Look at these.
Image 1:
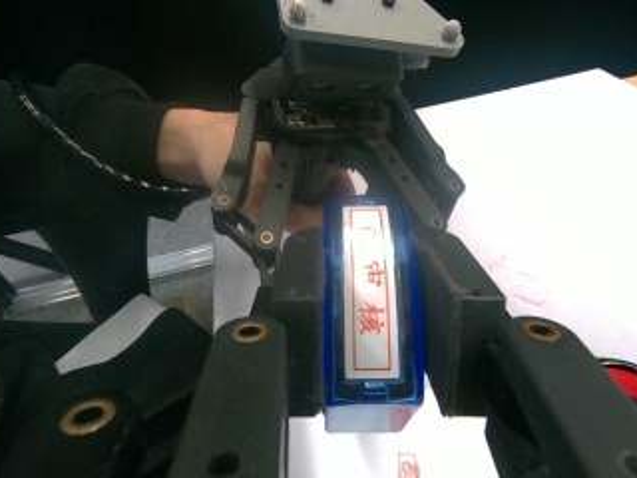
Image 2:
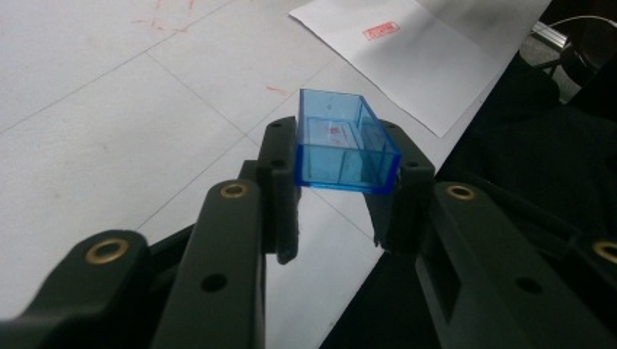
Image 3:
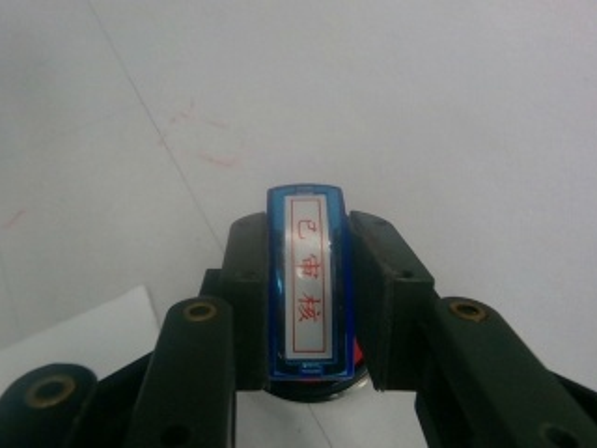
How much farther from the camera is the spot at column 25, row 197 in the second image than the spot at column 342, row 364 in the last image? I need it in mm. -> 73 mm
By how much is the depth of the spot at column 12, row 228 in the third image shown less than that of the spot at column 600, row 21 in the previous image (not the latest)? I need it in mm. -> 575 mm
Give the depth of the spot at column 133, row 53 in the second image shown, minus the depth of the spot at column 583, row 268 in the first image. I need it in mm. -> -101 mm
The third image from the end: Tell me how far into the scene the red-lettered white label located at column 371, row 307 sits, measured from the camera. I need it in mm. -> approximately 86 mm
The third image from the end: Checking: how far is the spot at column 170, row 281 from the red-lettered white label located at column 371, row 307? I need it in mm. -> approximately 1407 mm
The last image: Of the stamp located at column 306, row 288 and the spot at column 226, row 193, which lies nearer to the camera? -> the stamp located at column 306, row 288
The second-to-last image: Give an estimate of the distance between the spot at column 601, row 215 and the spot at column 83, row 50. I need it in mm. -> approximately 367 mm
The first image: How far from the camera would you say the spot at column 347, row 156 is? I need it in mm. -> approximately 197 mm
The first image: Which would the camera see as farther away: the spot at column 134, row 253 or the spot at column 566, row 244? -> the spot at column 134, row 253
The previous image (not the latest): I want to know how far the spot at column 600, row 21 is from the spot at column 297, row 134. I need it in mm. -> approximately 1034 mm
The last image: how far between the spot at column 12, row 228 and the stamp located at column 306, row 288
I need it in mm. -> approximately 169 mm
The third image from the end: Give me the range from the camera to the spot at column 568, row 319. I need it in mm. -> approximately 278 mm
